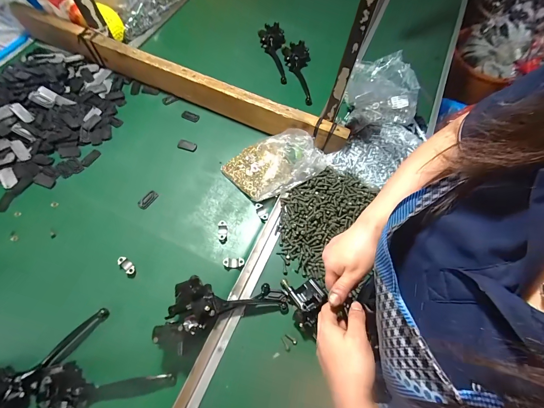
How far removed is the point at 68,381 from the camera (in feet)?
1.456

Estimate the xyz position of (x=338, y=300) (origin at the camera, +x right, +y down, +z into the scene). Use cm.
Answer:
(8.7, 12.7, 34.5)

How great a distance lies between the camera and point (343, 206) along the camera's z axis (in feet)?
1.966

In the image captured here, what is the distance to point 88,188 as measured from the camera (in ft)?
1.999

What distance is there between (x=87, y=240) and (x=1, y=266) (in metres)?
0.168

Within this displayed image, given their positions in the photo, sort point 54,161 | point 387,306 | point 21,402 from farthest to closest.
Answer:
point 54,161
point 21,402
point 387,306

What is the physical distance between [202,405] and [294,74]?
87.1cm

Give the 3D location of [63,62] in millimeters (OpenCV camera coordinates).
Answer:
(-588, -398, 741)

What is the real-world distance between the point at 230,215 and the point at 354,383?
418mm

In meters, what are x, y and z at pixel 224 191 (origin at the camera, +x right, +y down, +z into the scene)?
(-0.115, -0.030, 0.639)

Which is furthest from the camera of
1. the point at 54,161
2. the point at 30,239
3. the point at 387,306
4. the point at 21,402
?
the point at 54,161

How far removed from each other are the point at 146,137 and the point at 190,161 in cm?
14.6

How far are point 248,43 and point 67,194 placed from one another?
0.715 meters

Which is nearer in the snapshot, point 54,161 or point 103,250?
point 103,250

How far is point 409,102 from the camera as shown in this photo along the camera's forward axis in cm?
67.6

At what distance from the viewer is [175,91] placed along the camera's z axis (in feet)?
2.396

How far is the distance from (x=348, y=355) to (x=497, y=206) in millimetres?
211

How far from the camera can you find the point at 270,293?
1.800ft

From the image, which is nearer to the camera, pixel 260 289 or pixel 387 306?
pixel 387 306

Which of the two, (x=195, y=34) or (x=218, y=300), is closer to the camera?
(x=218, y=300)

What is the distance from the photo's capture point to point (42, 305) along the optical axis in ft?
1.735

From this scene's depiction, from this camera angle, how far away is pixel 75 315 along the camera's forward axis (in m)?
0.531

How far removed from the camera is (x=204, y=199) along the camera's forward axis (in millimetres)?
629
